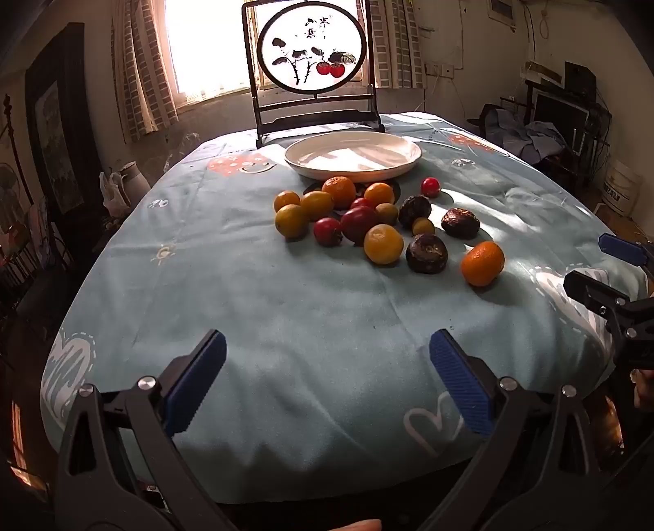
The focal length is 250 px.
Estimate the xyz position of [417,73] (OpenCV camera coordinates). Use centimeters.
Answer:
(44.9, -92.9, 94.2)

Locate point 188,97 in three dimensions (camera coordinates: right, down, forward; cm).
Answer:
(-74.3, -86.8, 98.2)

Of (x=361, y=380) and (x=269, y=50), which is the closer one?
(x=361, y=380)

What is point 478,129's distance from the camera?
3.683 ft

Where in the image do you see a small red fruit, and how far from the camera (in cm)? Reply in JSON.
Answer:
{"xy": [430, 187], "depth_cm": 33.7}

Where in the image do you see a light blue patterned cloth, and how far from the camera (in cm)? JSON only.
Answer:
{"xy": [286, 310], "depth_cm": 21.2}

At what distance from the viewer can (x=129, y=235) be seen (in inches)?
13.17

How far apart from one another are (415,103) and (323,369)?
1.464 meters

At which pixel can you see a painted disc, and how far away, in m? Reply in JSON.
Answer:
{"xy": [311, 48], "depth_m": 0.516}

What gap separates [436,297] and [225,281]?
0.207m

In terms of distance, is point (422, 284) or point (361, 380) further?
point (422, 284)

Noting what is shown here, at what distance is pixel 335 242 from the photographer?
27.1cm

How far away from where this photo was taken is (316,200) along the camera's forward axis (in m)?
0.301

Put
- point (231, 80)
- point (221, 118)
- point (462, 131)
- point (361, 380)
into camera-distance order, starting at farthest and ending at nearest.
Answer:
point (221, 118), point (231, 80), point (462, 131), point (361, 380)

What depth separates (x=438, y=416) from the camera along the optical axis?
0.122 metres

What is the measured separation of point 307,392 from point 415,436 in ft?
0.245

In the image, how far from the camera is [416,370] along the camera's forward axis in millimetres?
147

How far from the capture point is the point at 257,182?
423mm

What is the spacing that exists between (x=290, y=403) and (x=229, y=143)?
30.94 inches

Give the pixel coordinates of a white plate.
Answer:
(404, 161)

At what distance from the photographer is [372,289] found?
223mm
